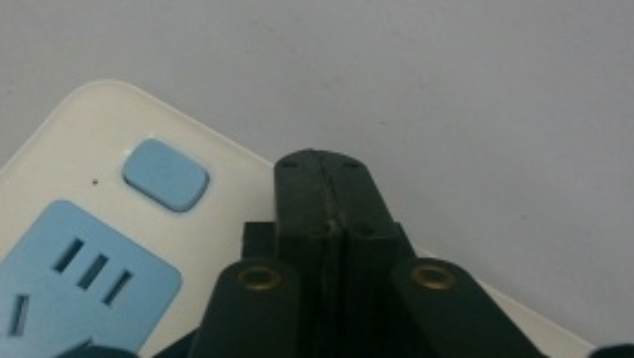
pixel x=77, y=158/pixel x=22, y=142 farther from lens - pixel x=22, y=142
power strip (x, y) - x=53, y=239
pixel x=22, y=51 distance to camera - 6 inches
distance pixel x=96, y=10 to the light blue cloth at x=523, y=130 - light blue cloth not visible
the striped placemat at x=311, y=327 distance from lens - no striped placemat in this image
